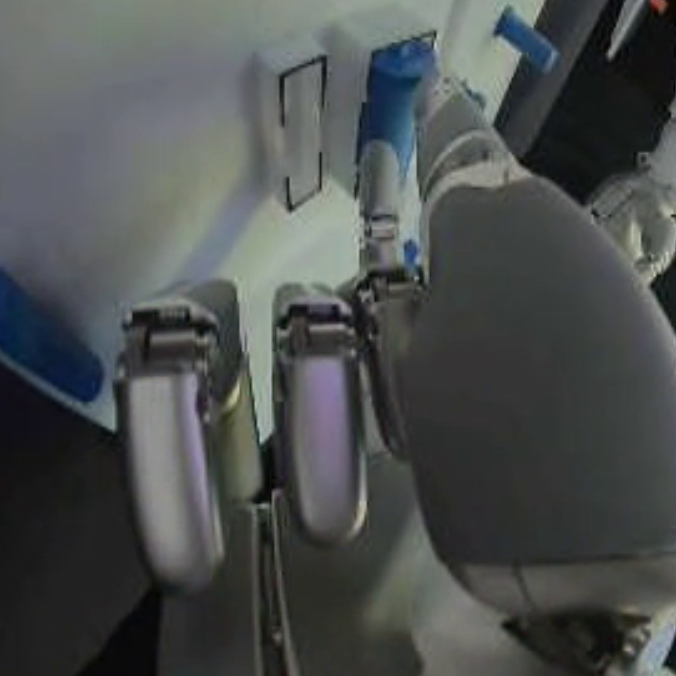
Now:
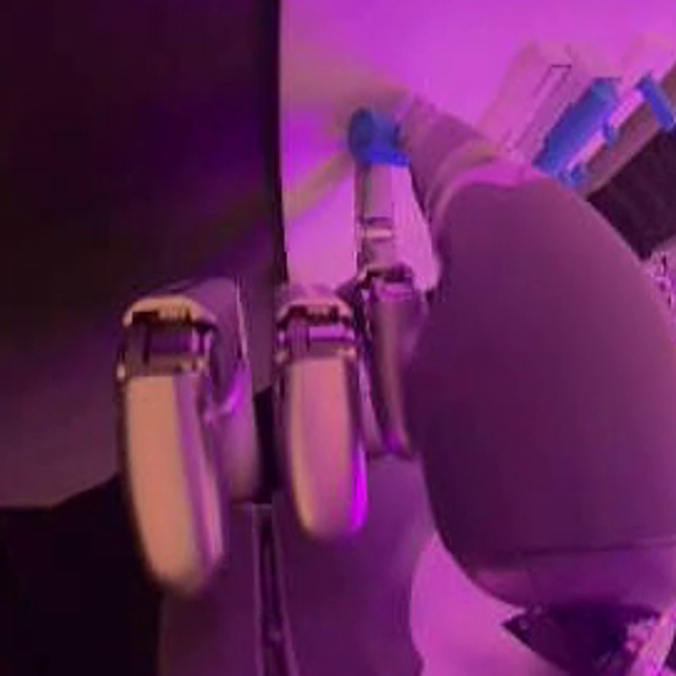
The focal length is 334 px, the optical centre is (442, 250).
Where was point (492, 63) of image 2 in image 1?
[202, 110]
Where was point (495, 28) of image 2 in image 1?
[165, 71]
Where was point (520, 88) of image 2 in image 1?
[268, 116]
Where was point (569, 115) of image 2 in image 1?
[368, 112]
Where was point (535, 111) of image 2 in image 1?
[308, 132]
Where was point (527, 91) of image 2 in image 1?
[274, 115]
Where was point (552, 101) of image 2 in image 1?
[330, 106]
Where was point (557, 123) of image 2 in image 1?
[359, 128]
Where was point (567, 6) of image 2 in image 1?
out of view
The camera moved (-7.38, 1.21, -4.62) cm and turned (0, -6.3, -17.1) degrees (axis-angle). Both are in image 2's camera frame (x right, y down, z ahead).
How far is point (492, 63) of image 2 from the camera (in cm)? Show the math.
Match in image 1: (202, 110)
Lens distortion: too large to triangulate
Estimated depth ≈ 13.8 cm
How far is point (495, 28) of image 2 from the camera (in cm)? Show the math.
Match in image 1: (165, 71)
Lens distortion: too large to triangulate
Estimated depth ≈ 12.1 cm
